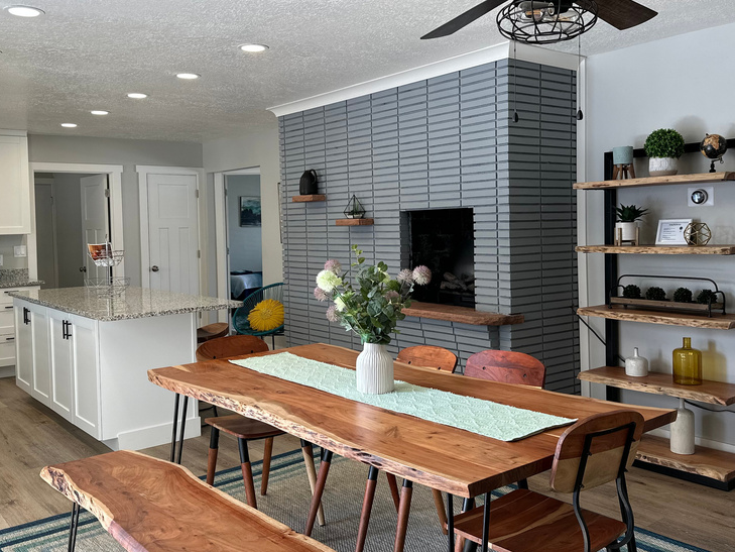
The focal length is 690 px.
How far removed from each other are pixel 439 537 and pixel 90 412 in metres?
2.23

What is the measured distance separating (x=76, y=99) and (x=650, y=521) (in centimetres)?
466

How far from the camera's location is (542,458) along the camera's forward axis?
1.78m

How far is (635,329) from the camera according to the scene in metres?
3.99

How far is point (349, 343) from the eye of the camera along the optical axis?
5102 mm

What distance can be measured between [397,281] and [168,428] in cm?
235

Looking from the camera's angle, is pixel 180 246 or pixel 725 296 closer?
pixel 725 296

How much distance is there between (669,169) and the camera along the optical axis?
3535 mm

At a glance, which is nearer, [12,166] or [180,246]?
[12,166]

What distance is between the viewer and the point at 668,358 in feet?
12.7

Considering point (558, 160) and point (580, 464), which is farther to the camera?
point (558, 160)

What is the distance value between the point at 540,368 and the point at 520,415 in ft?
1.85

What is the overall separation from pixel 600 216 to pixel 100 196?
558cm

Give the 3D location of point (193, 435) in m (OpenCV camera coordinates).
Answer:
(-1.09, 0.99, 4.37)

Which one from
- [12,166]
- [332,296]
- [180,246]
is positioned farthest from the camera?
[180,246]

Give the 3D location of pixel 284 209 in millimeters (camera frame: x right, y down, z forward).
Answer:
(-697, -564, 5808)

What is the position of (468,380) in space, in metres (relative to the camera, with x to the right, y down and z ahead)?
(0.39, 0.40, 2.67)

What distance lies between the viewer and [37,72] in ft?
13.9

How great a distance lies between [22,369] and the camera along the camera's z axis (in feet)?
17.5

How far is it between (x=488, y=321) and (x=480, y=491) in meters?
2.33

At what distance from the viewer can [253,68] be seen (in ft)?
13.9

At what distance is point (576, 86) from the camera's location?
4.18 meters

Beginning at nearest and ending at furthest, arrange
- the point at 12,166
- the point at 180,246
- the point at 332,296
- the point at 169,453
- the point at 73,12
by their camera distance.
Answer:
the point at 332,296 < the point at 73,12 < the point at 169,453 < the point at 12,166 < the point at 180,246
